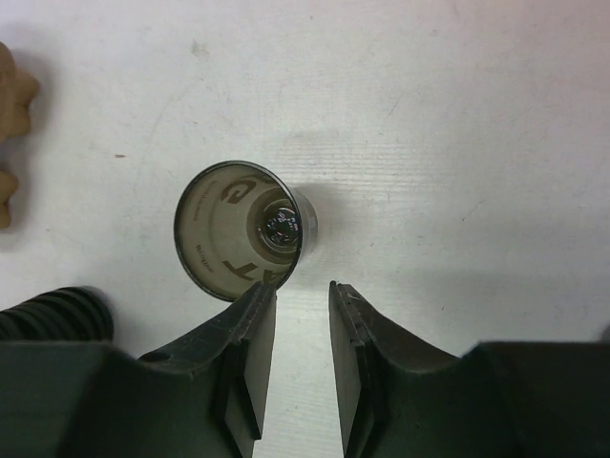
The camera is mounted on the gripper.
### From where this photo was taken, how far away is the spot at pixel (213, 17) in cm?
33.1

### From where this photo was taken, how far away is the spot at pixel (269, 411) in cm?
33.5

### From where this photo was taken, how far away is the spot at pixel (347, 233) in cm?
30.6

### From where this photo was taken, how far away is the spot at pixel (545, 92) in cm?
26.0

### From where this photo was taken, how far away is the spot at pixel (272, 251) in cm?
32.2

